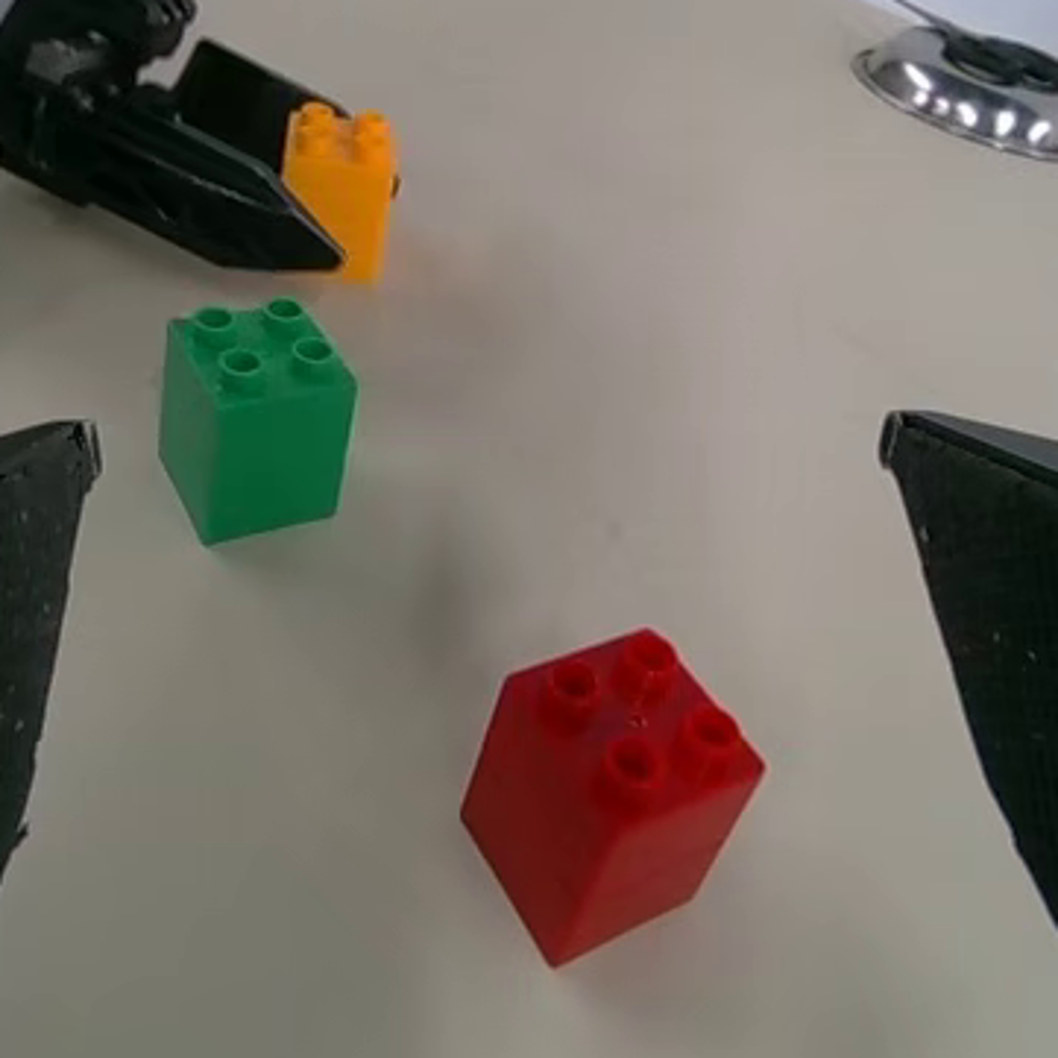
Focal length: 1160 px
Question: Suppose the image is rotated 180 degrees. Which of the green cube seen at <259, 420> or the red cube seen at <613, 789> would end up nearer the bottom edge?
Answer: the green cube

Question: If a scanner swept across the photo starting from its right edge, which would it reach first, the green cube seen at <259, 420> or the red cube seen at <613, 789>?
Answer: the red cube

Question: If a laser pointer's dot moved from the red cube seen at <613, 789> to the green cube seen at <259, 420> on a screen displaying this picture, would it travel left or right?
Answer: left

